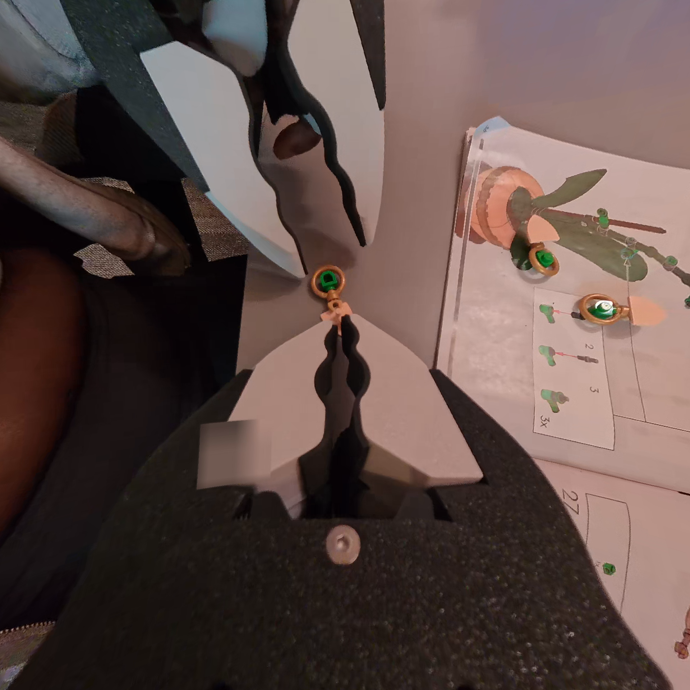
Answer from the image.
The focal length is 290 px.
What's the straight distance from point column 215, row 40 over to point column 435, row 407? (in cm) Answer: ~15.9 centimetres
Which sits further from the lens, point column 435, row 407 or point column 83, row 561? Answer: point column 83, row 561
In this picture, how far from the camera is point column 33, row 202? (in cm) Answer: ~18.7 centimetres
